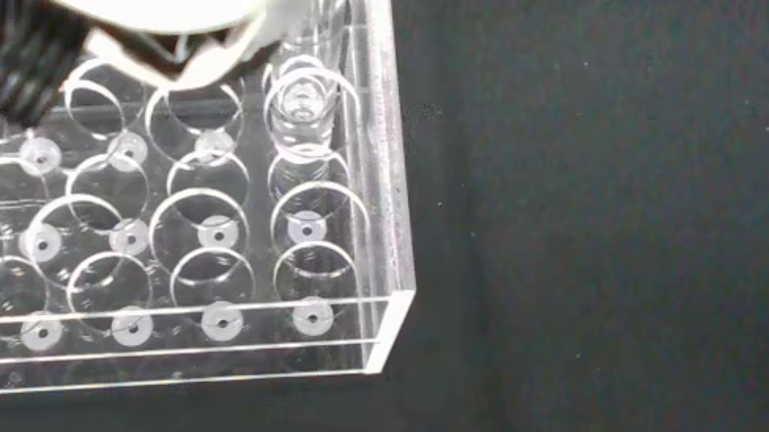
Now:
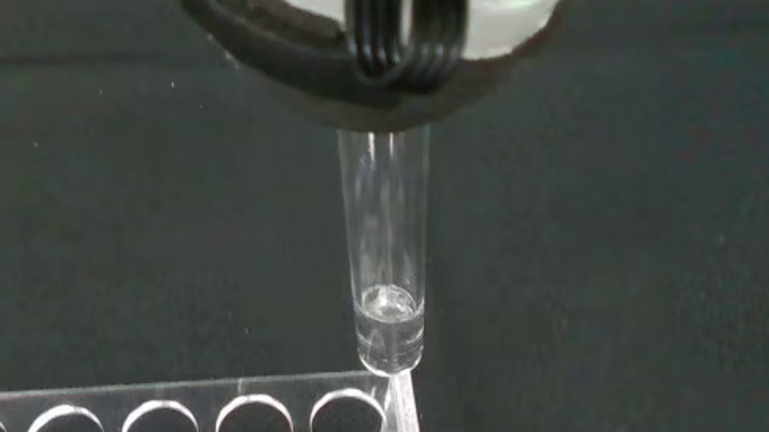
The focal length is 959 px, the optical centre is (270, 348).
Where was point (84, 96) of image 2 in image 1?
out of view
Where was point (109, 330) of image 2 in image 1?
out of view
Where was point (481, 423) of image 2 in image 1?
[466, 14]
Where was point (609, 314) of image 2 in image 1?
out of view
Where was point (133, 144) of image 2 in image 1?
out of view
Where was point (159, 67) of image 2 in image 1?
out of view
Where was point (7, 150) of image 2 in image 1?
out of view
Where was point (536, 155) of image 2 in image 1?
out of view
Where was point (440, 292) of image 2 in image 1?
out of view
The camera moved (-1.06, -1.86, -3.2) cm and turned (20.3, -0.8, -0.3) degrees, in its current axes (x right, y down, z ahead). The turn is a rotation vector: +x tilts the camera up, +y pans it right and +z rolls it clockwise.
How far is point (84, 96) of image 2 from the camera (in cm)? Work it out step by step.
In image 1: out of view, so can't triangulate
Estimated depth ~ 41.1 cm
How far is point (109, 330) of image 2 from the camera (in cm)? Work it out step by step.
In image 1: out of view, so can't triangulate
Estimated depth ~ 34.7 cm
